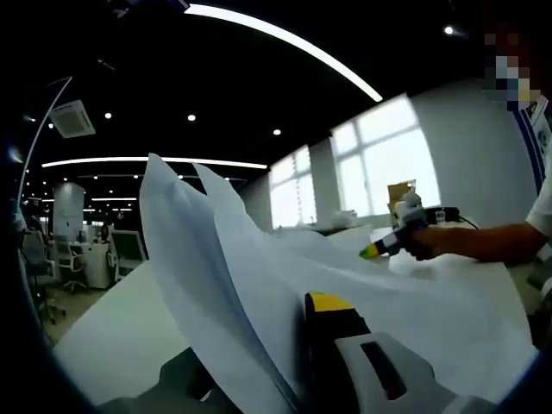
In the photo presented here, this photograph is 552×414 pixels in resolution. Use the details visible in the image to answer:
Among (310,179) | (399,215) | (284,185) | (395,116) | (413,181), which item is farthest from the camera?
(284,185)

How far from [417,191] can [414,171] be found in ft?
0.989

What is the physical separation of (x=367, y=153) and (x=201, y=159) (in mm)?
3537

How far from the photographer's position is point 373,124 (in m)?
2.648

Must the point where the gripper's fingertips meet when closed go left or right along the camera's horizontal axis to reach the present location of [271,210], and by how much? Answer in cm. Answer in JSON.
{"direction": "left", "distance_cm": 61.4}

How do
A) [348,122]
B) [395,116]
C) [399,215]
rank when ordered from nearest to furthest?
1. [399,215]
2. [395,116]
3. [348,122]

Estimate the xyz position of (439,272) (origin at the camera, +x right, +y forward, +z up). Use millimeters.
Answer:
(297, 262, -131)

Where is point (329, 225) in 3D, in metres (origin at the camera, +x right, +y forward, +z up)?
(0.699, 3.391, -0.343)

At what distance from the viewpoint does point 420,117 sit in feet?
6.407

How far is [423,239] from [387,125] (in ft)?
9.212

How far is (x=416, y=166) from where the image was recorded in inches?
83.25

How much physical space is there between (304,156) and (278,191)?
127.0cm

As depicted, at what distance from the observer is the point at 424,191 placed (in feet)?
6.644

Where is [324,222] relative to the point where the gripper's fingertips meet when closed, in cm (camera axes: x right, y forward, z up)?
(61.9, 337.3, -25.1)

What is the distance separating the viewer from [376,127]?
2.604m

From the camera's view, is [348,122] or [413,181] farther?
[348,122]

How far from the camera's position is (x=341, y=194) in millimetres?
3209

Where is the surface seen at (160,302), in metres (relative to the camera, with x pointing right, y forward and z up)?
(-0.255, 0.245, -0.183)

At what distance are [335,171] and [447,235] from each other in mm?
3131

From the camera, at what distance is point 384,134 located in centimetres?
249.6

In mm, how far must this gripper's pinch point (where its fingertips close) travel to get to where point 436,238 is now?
373

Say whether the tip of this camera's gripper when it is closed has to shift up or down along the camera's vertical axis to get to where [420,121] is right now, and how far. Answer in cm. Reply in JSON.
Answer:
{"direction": "up", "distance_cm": 131.7}

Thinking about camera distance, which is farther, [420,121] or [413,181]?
[420,121]

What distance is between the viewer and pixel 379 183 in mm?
2614

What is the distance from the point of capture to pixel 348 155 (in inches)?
121.48

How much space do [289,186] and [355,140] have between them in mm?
2061

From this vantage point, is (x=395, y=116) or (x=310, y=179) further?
(x=310, y=179)
